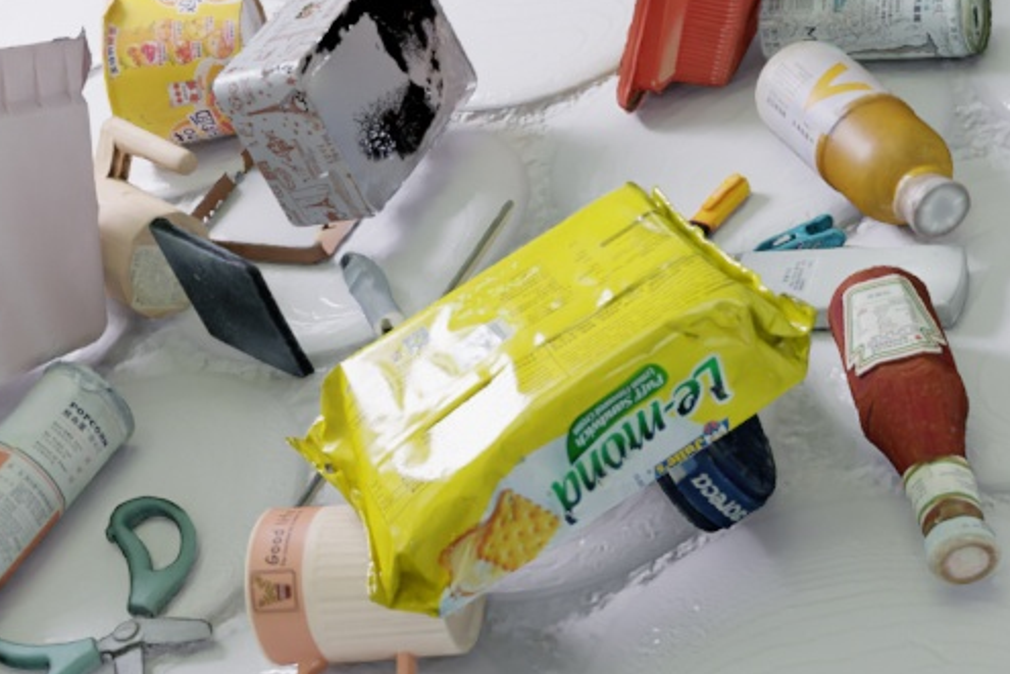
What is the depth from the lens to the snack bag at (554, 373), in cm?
92.8
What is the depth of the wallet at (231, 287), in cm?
122.2
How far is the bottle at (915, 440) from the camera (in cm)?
95.7
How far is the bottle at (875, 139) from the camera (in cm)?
115.0
